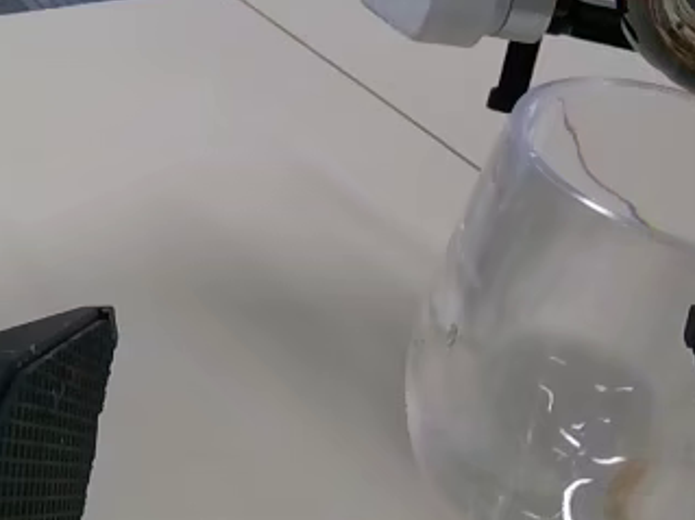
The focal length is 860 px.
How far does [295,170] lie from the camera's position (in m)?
0.489

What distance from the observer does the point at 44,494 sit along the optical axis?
0.257 feet

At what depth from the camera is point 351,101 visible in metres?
0.574

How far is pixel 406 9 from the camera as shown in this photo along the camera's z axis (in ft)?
0.629

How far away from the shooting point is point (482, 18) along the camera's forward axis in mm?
186

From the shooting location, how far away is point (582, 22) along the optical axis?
0.199 m

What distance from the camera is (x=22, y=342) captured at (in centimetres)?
8.4

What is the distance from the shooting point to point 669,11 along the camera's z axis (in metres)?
0.166
